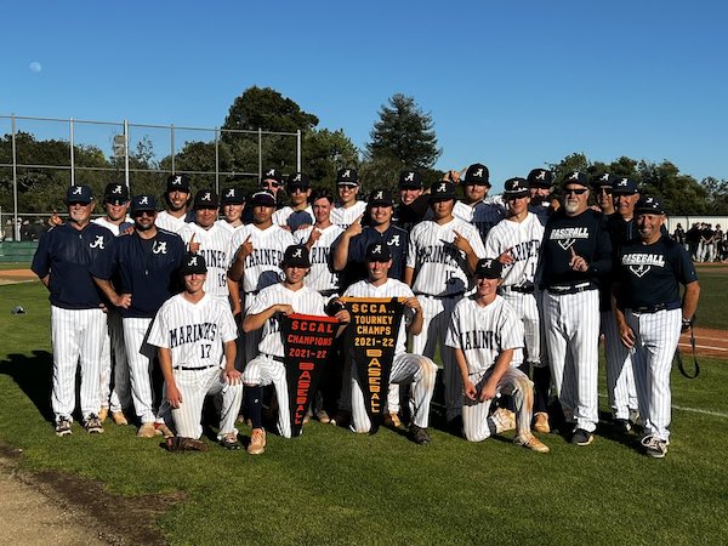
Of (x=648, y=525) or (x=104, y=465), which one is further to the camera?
(x=104, y=465)

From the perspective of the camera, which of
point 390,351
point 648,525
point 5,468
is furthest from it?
point 390,351

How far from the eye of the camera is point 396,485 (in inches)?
201

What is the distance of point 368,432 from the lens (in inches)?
256

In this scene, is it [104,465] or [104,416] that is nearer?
[104,465]

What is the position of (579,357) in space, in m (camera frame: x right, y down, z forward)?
(1.78, 0.70, 6.25)

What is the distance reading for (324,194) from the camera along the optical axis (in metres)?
7.35

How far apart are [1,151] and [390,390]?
28.7m

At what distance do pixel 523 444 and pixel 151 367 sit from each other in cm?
322

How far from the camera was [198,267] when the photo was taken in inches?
239

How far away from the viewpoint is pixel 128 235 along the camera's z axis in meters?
6.53

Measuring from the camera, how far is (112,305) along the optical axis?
660cm

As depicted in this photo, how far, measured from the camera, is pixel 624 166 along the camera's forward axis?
64812 millimetres

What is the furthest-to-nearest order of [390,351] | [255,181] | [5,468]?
[255,181]
[390,351]
[5,468]

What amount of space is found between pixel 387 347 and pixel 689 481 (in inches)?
99.9

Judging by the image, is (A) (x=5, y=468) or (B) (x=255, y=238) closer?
(A) (x=5, y=468)

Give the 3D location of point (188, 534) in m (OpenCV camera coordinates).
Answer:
(-0.99, 1.47, 4.26)

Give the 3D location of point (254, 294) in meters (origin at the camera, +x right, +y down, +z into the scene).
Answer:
(-1.04, 0.20, 7.20)

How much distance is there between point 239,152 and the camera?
33938 millimetres

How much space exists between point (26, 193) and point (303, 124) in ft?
147

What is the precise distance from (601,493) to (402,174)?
11.8 feet

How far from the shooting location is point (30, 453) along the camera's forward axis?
5.87 m

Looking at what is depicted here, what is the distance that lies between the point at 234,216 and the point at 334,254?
3.62 ft
